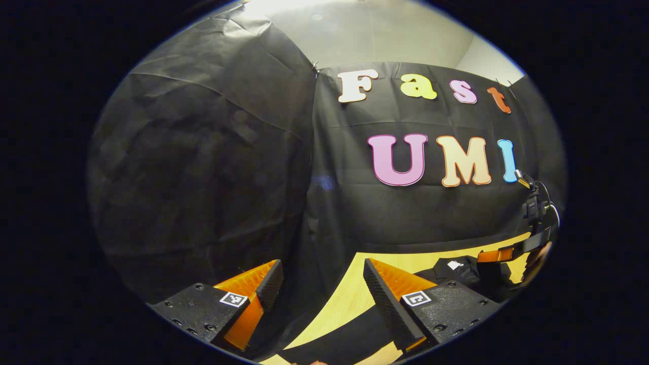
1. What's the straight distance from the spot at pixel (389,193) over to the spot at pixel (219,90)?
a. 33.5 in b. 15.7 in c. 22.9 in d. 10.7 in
a. 33.5 in
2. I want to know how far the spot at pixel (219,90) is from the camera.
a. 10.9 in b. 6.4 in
a. 10.9 in
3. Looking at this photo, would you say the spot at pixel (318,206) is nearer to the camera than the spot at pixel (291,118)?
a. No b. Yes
a. No
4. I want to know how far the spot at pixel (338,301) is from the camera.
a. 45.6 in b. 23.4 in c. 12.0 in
c. 12.0 in
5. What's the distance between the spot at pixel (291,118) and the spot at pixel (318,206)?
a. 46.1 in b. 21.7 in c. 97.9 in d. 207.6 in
b. 21.7 in
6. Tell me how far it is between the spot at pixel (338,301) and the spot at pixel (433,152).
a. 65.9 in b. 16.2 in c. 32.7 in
c. 32.7 in
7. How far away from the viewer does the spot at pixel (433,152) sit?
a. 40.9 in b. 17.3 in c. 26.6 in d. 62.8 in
c. 26.6 in
